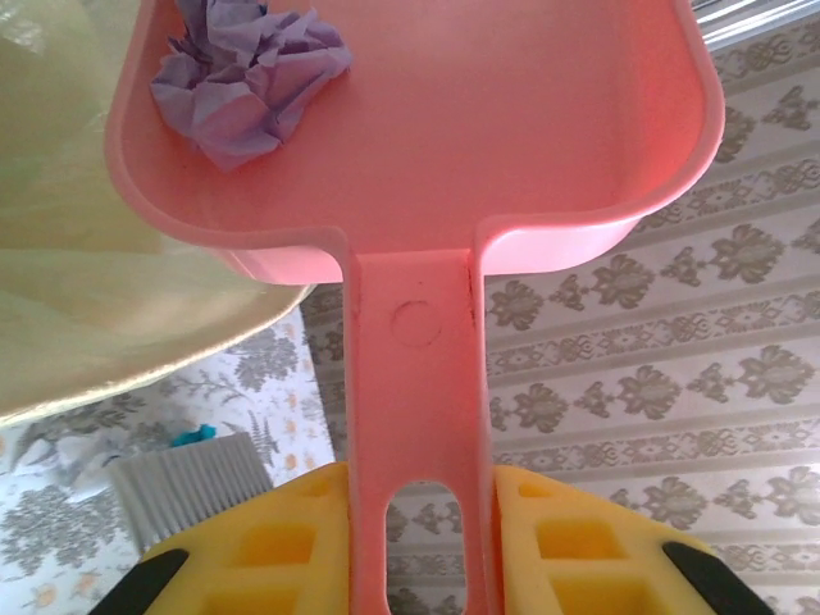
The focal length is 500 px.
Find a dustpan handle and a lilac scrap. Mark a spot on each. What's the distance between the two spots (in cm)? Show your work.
Dustpan handle: pixel (414, 304), depth ≈ 9.0 cm
Lilac scrap: pixel (235, 86), depth ≈ 12.6 cm
Offset across the image ≈ 7.2 cm
Depth offset = 12.6 − 9.0 = 3.6 cm
Total distance = √(offset across the image² + depth offset²) = √(7.2² + 3.6²) = 8.0 cm
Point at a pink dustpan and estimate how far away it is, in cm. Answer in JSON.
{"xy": [496, 137], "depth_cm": 13.4}
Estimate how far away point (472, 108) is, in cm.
13.6
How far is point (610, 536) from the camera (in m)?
0.07
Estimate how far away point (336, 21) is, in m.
0.14
